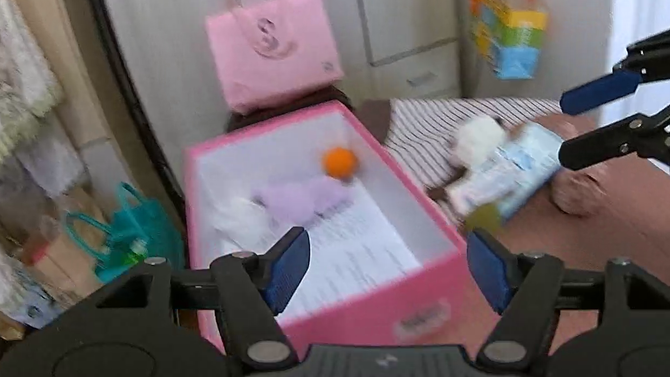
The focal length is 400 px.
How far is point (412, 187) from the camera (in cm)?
36.3
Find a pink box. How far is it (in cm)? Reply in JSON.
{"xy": [408, 308], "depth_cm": 28.9}
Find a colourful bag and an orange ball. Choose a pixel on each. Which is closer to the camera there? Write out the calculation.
Colourful bag: pixel (273, 50), depth ≈ 98.7 cm
Orange ball: pixel (339, 162), depth ≈ 51.3 cm
Depths: 51.3 < 98.7
Closer to the camera: orange ball
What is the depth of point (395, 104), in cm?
74.6
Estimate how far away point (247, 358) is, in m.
0.058
